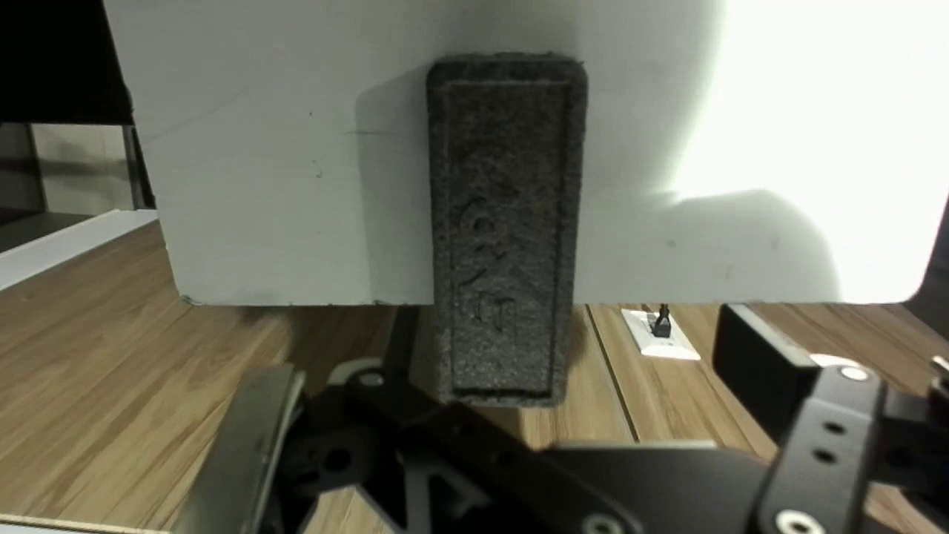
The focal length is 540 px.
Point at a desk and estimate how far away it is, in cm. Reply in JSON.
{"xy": [129, 376], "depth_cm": 63.5}
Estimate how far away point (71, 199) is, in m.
1.274
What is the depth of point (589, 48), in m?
0.187
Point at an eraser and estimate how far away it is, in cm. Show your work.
Pixel: (507, 230)
Edge pixels: (507, 53), (507, 406)
Size in the image = 406 - 53 = 353 px
Real size ≈ 11.4 cm
Distance = focal length · real size / size in the image = 540 · 11.4 / 353 = 17.4 cm
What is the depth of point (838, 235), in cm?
20.2
